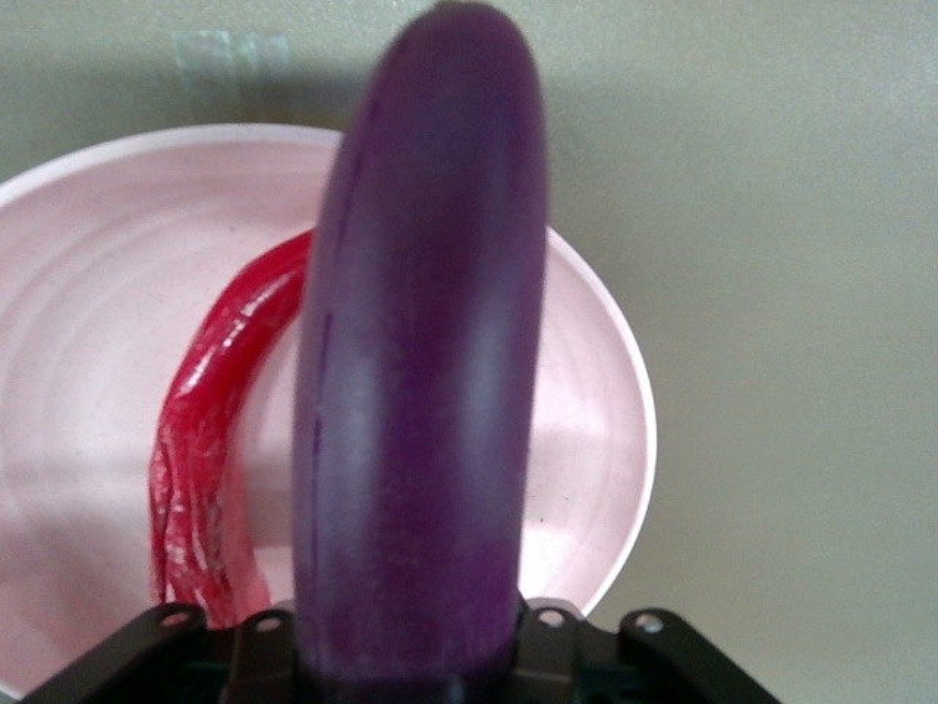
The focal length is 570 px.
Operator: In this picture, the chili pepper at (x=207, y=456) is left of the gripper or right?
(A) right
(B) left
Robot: B
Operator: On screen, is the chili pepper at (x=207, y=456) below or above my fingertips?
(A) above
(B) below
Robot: A
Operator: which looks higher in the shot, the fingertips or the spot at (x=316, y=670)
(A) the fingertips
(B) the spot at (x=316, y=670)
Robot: A
